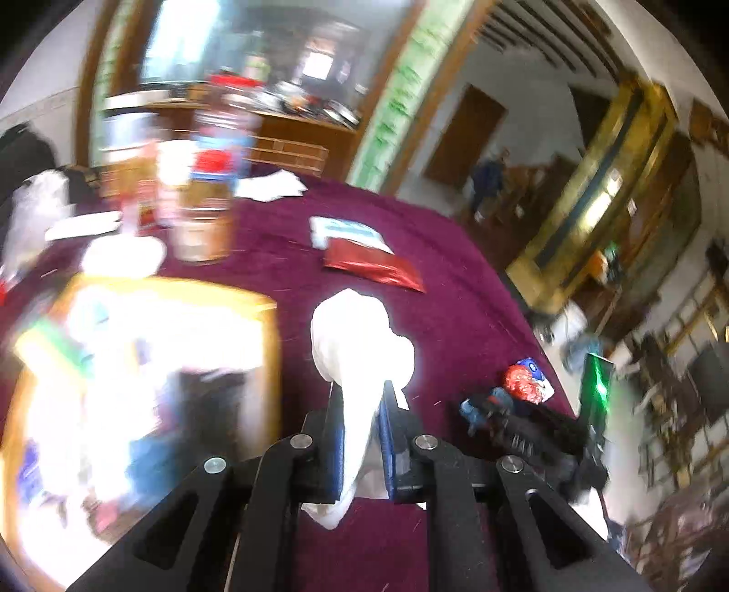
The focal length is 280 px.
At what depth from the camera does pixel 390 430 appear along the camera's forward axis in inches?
3.51

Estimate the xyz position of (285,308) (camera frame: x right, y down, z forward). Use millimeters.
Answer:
(-87, -6, 318)

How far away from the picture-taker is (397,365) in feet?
0.415

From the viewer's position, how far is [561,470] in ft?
0.498

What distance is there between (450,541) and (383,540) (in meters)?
0.196

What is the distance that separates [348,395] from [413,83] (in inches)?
57.13

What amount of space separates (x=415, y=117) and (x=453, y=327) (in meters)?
1.136

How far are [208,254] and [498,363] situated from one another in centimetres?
44.7

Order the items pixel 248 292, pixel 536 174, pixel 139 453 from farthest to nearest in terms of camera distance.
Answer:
pixel 536 174 > pixel 248 292 > pixel 139 453

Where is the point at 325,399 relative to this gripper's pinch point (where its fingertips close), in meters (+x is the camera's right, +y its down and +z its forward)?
(-0.033, 0.047, 0.129)

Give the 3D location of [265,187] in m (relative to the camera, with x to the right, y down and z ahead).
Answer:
(-0.189, -0.252, 0.496)

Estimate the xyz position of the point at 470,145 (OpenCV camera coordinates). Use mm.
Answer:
(1897, -2883, 3900)

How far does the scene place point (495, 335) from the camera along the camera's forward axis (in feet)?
1.468

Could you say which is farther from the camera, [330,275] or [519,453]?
[330,275]

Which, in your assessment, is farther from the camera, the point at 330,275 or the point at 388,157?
the point at 388,157

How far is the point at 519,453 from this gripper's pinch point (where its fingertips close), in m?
0.161

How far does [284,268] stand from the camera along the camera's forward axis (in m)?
0.366

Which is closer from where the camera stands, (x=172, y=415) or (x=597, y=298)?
(x=172, y=415)

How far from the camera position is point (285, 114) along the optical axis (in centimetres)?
90.1

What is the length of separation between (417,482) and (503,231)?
3.518 meters

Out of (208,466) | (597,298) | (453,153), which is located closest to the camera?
(208,466)

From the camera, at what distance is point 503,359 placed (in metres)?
0.409

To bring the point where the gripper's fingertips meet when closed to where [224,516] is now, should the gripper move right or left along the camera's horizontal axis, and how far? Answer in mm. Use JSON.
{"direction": "left", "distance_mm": 34}

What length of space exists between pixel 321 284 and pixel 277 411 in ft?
0.622

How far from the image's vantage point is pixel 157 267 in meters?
0.281

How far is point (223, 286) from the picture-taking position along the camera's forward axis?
30.4 centimetres

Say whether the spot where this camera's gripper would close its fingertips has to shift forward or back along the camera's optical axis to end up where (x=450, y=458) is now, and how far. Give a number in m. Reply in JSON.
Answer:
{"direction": "back", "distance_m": 0.061}
